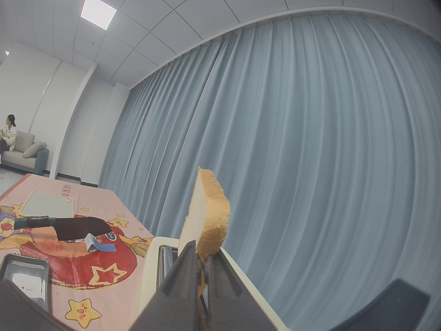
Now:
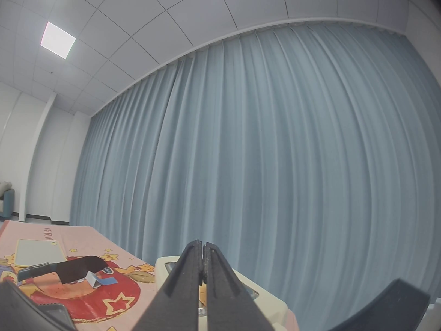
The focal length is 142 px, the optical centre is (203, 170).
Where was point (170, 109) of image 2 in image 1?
[209, 85]
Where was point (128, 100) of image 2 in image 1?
[167, 75]
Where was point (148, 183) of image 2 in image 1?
[176, 158]
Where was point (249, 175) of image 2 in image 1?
[285, 166]
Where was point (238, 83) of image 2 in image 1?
[286, 64]
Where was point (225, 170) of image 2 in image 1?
[258, 156]
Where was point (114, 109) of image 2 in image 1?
[153, 82]
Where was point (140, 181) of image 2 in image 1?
[168, 154]
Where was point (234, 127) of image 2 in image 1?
[276, 111]
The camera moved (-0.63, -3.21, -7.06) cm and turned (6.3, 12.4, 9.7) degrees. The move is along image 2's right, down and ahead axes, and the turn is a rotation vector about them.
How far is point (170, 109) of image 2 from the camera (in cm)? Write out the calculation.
In image 1: (209, 85)
Lens distortion: too large to triangulate
Depth by eye ~ 138.5 cm
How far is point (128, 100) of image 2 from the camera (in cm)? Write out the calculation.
In image 1: (167, 75)
Lens distortion: too large to triangulate
Depth by eye ~ 208.4 cm
